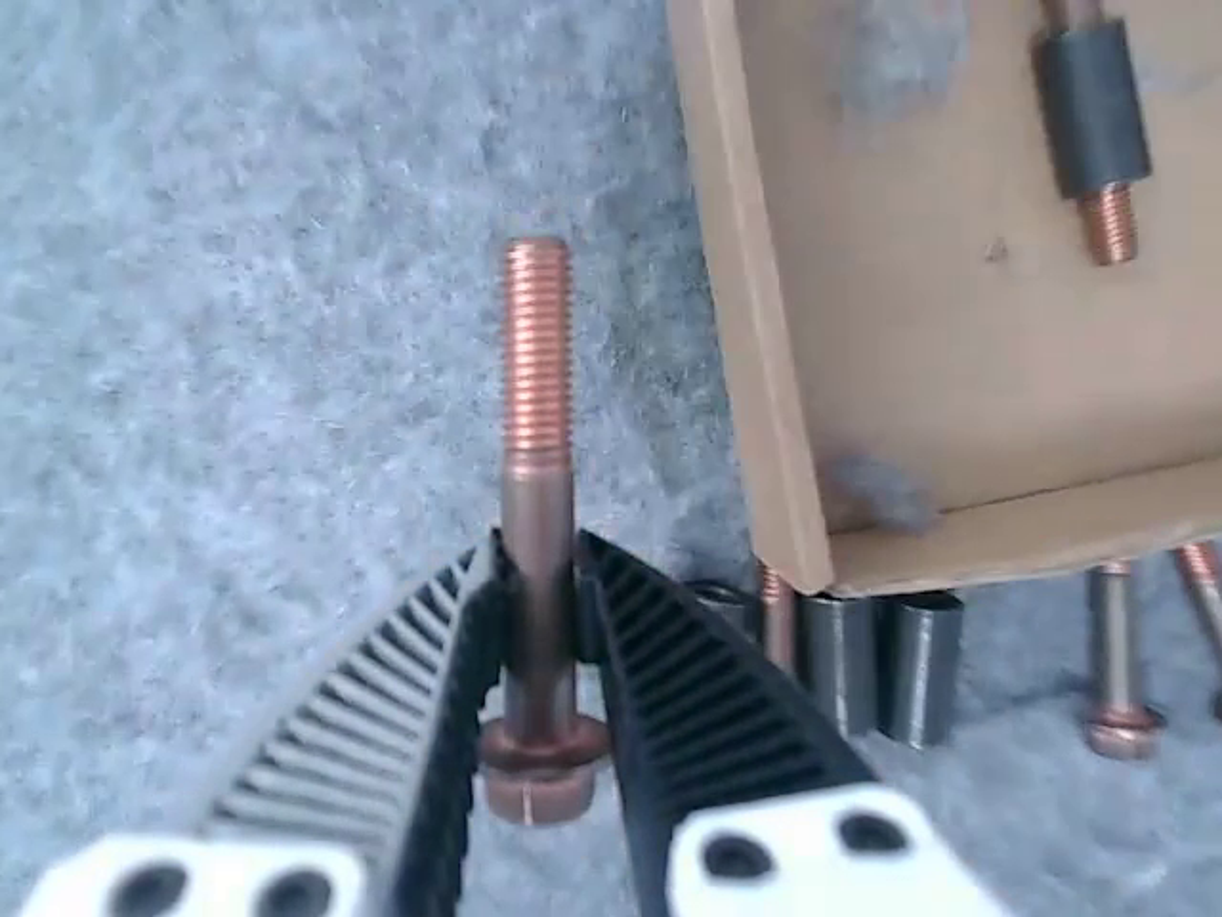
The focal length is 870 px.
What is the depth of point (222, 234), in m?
0.198
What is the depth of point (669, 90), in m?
0.195
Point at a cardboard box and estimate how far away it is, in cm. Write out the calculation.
Location: (745, 365)
Edge pixels: (944, 94), (944, 587)
Size in the image = 587 − 94 = 493 px
Actual size ≈ 10.5 cm
Depth = focal length × actual size / size in the image = 870 × 10.5 / 493 = 18.5 cm
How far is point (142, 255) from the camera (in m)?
0.199
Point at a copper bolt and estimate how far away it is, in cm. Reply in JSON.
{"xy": [537, 409], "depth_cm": 12.3}
